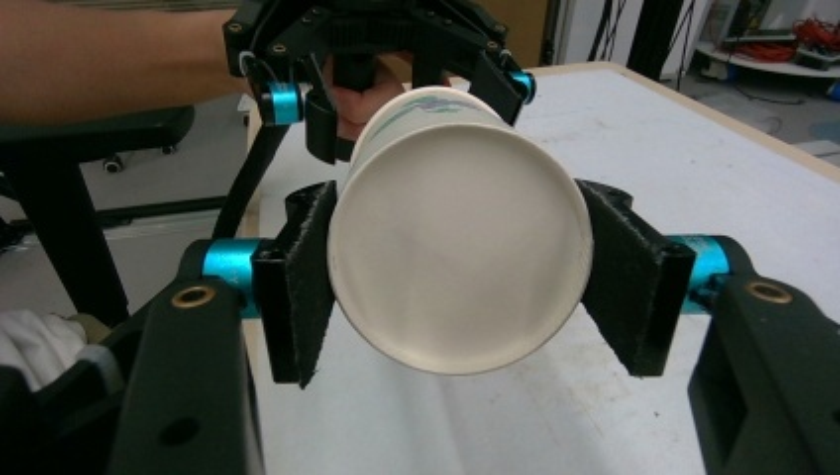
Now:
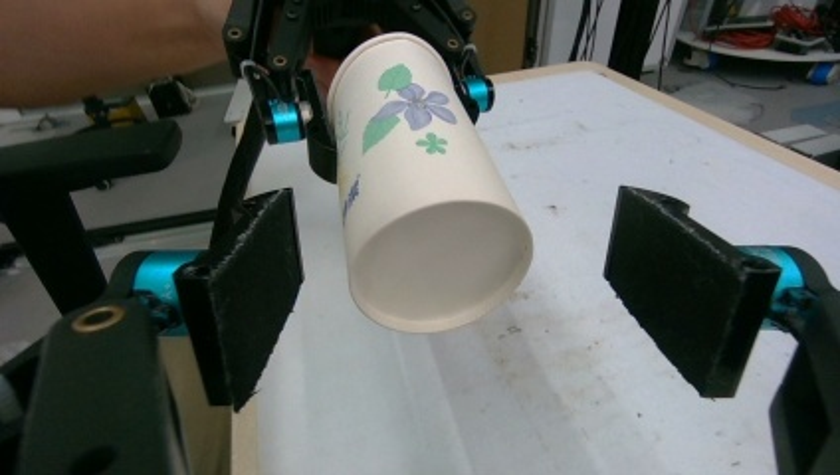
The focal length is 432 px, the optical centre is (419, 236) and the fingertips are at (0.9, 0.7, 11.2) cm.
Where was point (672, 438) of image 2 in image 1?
[689, 439]
